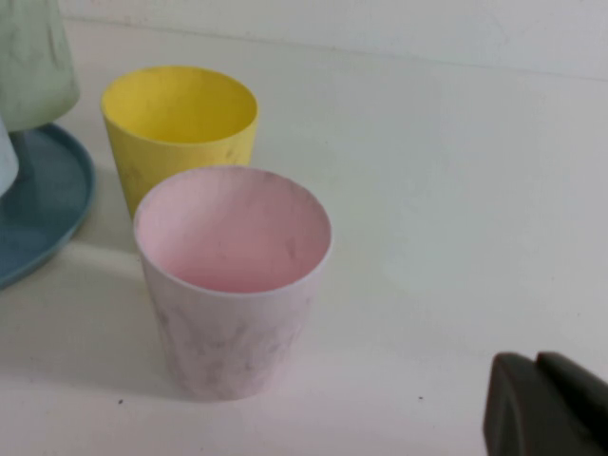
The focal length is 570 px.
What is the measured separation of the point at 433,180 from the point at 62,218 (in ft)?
0.79

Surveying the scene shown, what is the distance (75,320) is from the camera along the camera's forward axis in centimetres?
27.2

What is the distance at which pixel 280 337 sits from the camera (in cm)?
21.8

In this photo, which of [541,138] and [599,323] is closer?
[599,323]

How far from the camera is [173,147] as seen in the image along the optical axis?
25.0 centimetres

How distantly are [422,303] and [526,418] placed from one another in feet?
0.73

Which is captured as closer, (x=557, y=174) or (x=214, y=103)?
(x=214, y=103)

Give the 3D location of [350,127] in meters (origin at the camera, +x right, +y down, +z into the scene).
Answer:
(0.042, -0.082, 0.440)

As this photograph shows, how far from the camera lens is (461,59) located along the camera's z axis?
1.798ft

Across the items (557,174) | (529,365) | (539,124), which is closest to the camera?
(529,365)

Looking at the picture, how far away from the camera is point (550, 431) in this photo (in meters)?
0.09

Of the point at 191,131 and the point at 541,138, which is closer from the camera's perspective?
the point at 191,131

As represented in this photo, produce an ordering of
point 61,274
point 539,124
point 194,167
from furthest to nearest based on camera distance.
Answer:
point 539,124 → point 61,274 → point 194,167

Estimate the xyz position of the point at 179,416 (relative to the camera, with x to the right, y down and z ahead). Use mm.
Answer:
(-49, 77, 243)

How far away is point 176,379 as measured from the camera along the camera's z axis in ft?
0.83

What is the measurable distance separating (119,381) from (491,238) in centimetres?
23.6

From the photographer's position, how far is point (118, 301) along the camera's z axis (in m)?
0.28

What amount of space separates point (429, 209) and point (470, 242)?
0.117 ft

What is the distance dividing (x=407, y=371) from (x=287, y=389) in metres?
0.06

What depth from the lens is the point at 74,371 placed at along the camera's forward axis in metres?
0.25

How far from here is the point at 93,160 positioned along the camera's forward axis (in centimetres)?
36.7

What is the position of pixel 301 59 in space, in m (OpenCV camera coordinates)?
(0.005, -0.158, 0.515)
